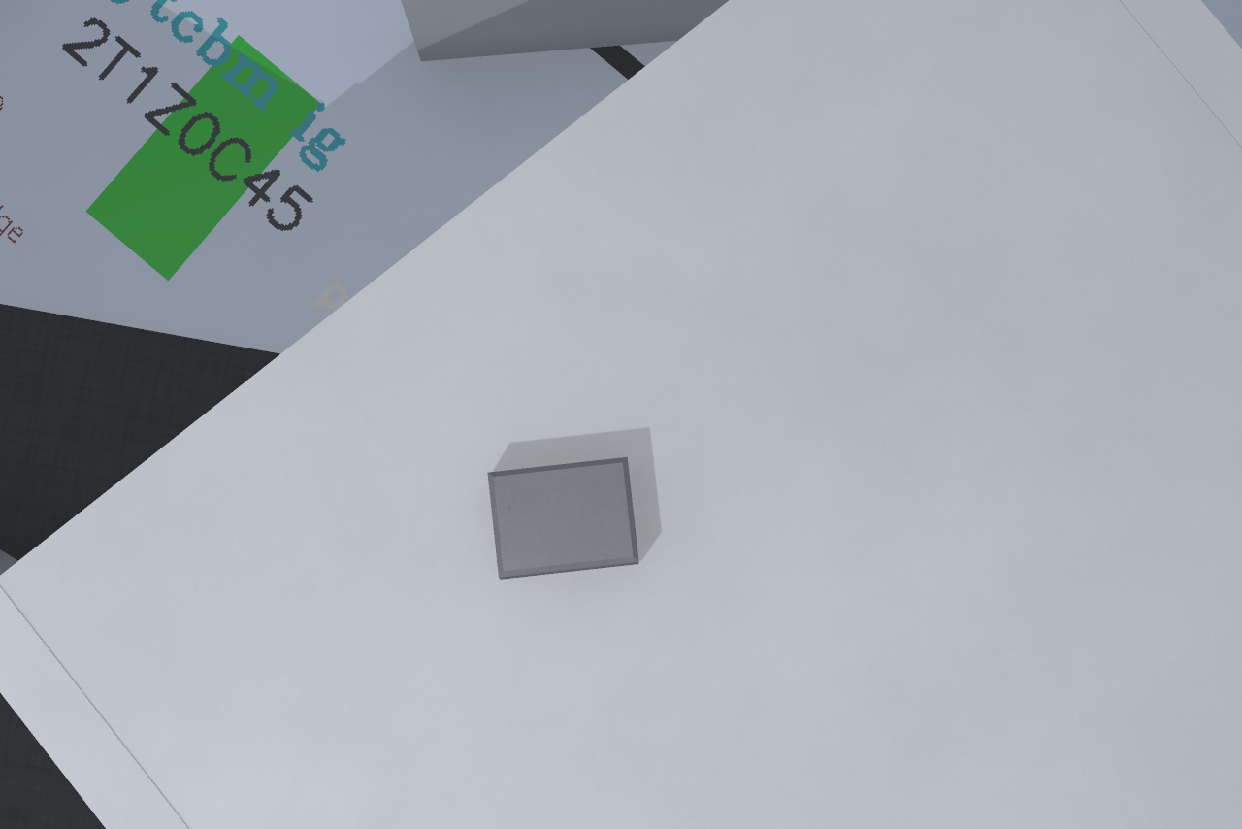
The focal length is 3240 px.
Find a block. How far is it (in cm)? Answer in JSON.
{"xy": [563, 517], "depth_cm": 77.4}
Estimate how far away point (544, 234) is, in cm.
79.4
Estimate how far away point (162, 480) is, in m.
0.788
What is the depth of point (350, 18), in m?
1.066
